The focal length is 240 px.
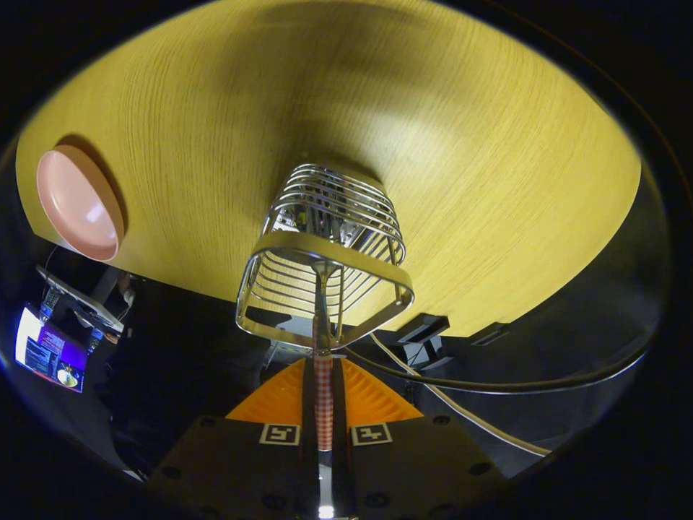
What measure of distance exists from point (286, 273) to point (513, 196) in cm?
23.7

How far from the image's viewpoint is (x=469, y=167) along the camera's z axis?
0.141 m

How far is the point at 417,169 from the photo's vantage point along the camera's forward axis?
0.483 ft

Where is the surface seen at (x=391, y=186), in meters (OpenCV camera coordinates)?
(0.033, -0.060, 0.160)

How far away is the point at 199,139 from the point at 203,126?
0.013 meters

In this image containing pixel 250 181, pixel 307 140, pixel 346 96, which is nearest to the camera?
pixel 346 96

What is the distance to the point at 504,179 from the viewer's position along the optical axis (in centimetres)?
14.3

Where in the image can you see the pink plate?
[79,203]

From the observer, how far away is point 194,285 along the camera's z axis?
0.940 ft

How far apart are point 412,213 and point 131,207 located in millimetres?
282

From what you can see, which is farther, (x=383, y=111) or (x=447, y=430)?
(x=383, y=111)

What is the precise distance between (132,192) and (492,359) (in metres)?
0.837

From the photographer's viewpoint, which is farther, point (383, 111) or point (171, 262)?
point (171, 262)

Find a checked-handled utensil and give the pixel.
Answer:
(323, 404)

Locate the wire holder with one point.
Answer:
(323, 253)

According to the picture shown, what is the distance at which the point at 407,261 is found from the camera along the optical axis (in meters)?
0.223

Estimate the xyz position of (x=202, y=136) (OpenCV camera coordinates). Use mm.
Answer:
(-100, -104, 124)

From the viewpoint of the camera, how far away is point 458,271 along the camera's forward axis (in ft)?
0.771

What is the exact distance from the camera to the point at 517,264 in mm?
223

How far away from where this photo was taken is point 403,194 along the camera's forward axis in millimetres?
165
